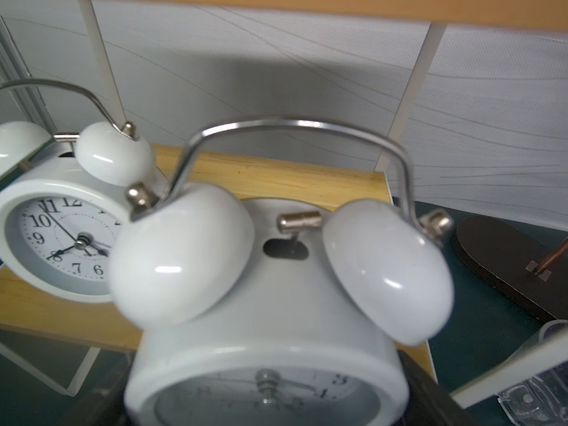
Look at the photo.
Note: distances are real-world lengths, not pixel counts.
How far is the spot at x=243, y=362 from the spot at x=528, y=185? No need to be exact. Reply in plain English.
=> Measured in 3D, the distance from the spot at x=243, y=362 to the spot at x=528, y=185 is 24 inches.
How far is the spot at x=190, y=55 from the spot at x=319, y=353? No need to be exact. Reply in plain English.
=> Measured in 3D, the distance from the spot at x=190, y=55 to the spot at x=319, y=353 is 19 inches.
How far is the spot at x=501, y=52 from the spot at x=248, y=322? No need to be exact. Reply in plain English.
=> Measured in 3D, the distance from the spot at x=501, y=52 to the spot at x=248, y=322 is 19 inches.
How far does the spot at x=528, y=185 lie from the point of view of this shot? No need to be exact. Reply in plain English.
=> The distance from the camera to the spot at x=528, y=185 is 20 inches.
Which of these two is further from the camera: the spot at x=319, y=353, the spot at x=190, y=55? Reply in plain English.
=> Comparing the spot at x=319, y=353 with the spot at x=190, y=55, the object at greater depth is the spot at x=190, y=55.
Can you tell how far the spot at x=243, y=362 is from the camera? No need to be exact. Reply in plain English.
=> In camera coordinates, the spot at x=243, y=362 has a depth of 2 inches.
farther from camera: the spot at x=238, y=313 or the spot at x=501, y=52? Reply in plain English.
=> When the spot at x=238, y=313 and the spot at x=501, y=52 are compared by camera distance, the farther is the spot at x=501, y=52.
